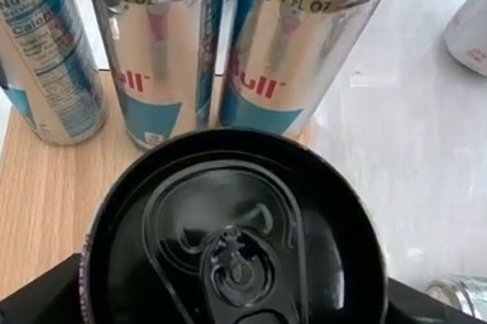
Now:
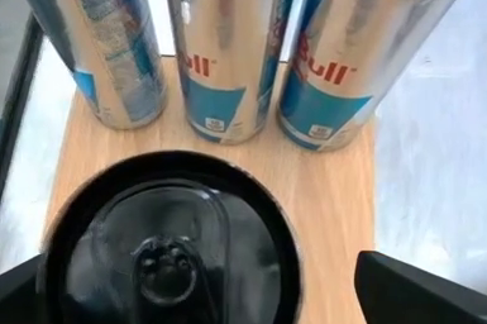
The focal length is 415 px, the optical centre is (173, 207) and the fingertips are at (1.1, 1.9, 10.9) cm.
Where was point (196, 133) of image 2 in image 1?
[137, 147]
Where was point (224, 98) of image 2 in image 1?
[161, 112]
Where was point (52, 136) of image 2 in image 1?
out of view
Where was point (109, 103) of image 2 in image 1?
[45, 119]
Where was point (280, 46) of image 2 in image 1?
[213, 61]
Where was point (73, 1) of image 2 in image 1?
out of view
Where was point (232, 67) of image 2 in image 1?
[166, 83]
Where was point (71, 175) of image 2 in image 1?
[9, 193]
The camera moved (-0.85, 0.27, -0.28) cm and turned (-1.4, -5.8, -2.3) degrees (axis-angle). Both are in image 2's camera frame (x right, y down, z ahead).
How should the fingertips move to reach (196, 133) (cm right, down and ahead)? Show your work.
In image 1: (137, 147)
Lens distortion: small
With the camera's turn undone = (137, 147) rotated by (1.4, 5.8, 2.3) degrees = (182, 136)
Disparity in x = 182 − 196 = -14 px
Pixels from centre = 182 − 173 = 9 px
Depth = (focal length × move right − pixels from centre × move ahead) ÷ disparity = (415 × (-0.85) − 9 × (-0.28)) ÷ (-14) = (-352.75 − (-2.52)) ÷ (-14) = -350.23 ÷ (-14) = 25.0 cm
Right of the camera = (x − centre x) × depth ÷ focal length = (196 − 173) × 25.0 ÷ 415 = 1.4 cm
Down from the camera = (y − centre y) × depth ÷ focal length = (133 − 207) × 25.0 ÷ 415 = -4.5 cm
Offset = (right, down, depth) − fingertips = (1.4, -4.5, 25.0) − (1.1, 1.9, 10.9) = (0.3, -6.4, 14.1) cm
Is that point where the fingertips would close? no
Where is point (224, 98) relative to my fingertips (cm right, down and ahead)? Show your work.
In image 1: (161, 112)
Lens distortion: small
With the camera's turn undone = (161, 112) rotated by (1.4, 5.8, 2.3) degrees = (207, 101)
Disparity in x = 207 − 224 = -17 px
Pixels from centre = 207 − 173 = 34 px
Depth = (focal length × move right − pixels from centre × move ahead) ÷ disparity = (415 × (-0.85) − 34 × (-0.28)) ÷ (-17) = (-352.75 − (-9.52)) ÷ (-17) = -343.23 ÷ (-17) = 20.2 cm
Right of the camera = (x − centre x) × depth ÷ focal length = (224 − 173) × 20.2 ÷ 415 = 2.5 cm
Down from the camera = (y − centre y) × depth ÷ focal length = (98 − 207) × 20.2 ÷ 415 = -5.3 cm
Offset = (right, down, depth) − fingertips = (2.5, -5.3, 20.2) − (1.1, 1.9, 10.9) = (1.4, -7.2, 9.3) cm
Is that point where the fingertips would close? no
